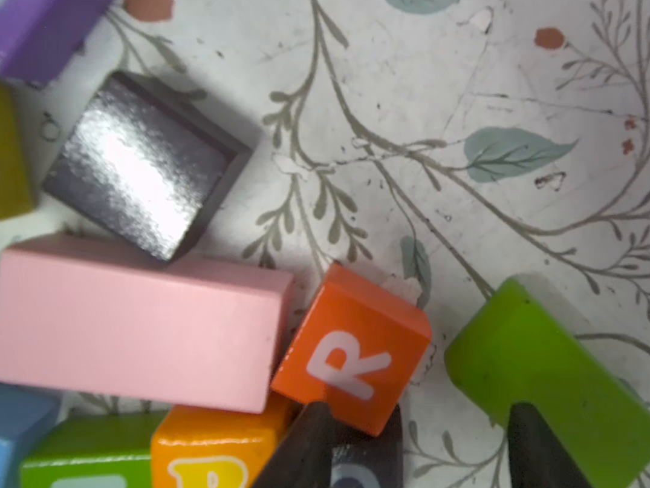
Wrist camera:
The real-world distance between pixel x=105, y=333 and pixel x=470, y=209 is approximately 9.2 cm.
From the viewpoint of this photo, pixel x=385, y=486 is 11.1 cm away.
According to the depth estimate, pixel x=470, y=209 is 10.7 cm from the camera.
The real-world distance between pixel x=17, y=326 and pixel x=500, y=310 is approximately 11.2 cm.
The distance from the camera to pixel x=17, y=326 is 11.0 cm.
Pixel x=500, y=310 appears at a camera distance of 10.2 cm.
